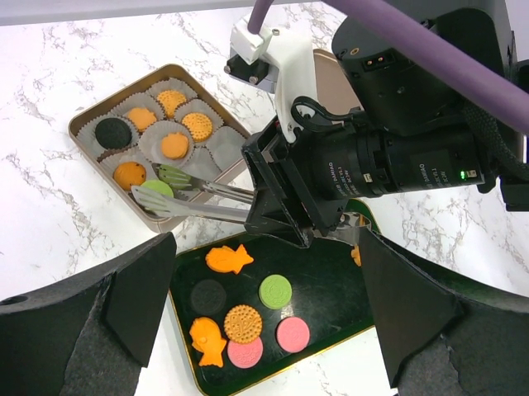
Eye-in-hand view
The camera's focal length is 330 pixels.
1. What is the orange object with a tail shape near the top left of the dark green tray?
It is an orange fish-shaped piece that looks like a cookie or toy treat.
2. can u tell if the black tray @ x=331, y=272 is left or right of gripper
right
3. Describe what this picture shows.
A black and white robot arm with a gripper reaches into a box of small round and flower-shaped items in paper cups, beside a dark green tray of colorful items on a white marbled surface.
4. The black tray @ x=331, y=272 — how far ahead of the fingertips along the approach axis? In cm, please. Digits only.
13.7
